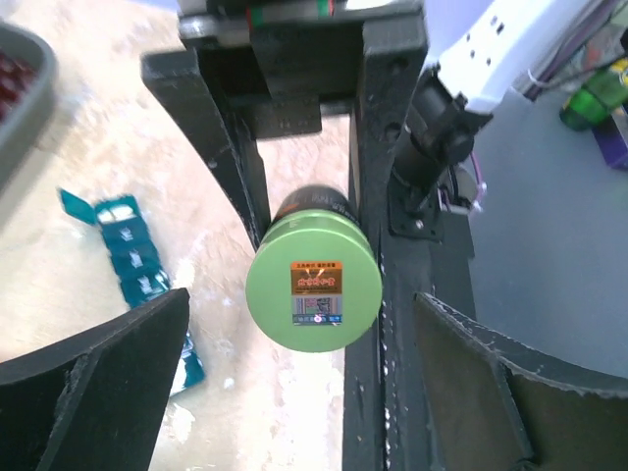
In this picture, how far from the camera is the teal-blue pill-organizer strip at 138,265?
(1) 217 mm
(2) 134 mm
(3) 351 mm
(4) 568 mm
(3)
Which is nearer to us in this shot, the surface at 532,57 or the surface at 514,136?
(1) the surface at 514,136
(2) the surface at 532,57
(2)
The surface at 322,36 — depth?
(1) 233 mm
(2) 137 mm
(2)
